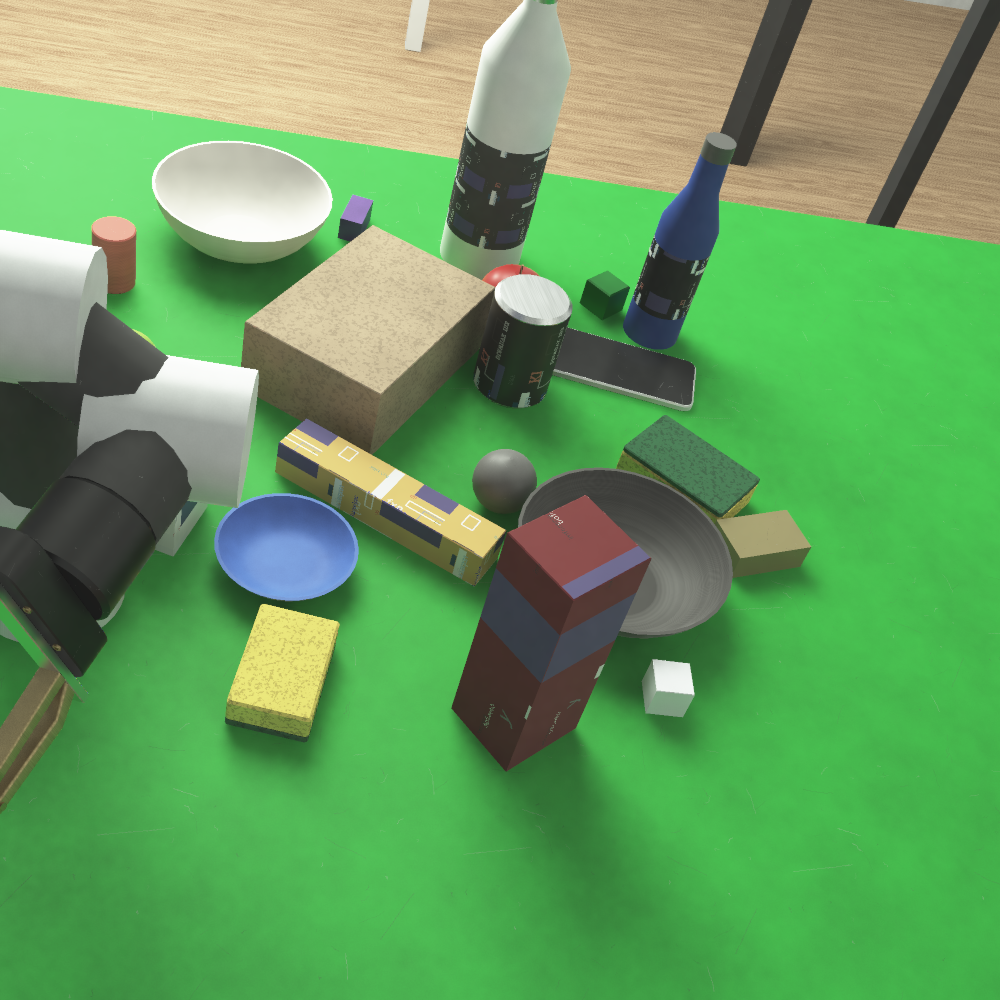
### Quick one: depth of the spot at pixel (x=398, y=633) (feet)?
Approximately 3.3 feet.

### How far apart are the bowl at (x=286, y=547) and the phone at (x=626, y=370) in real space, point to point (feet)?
Approximately 1.4 feet.

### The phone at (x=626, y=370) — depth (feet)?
Approximately 4.2 feet.

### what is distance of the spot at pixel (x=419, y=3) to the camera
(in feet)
Approximately 9.9 feet.

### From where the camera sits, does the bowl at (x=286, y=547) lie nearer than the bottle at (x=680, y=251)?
Yes.

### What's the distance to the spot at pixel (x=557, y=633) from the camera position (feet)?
Approximately 2.7 feet.

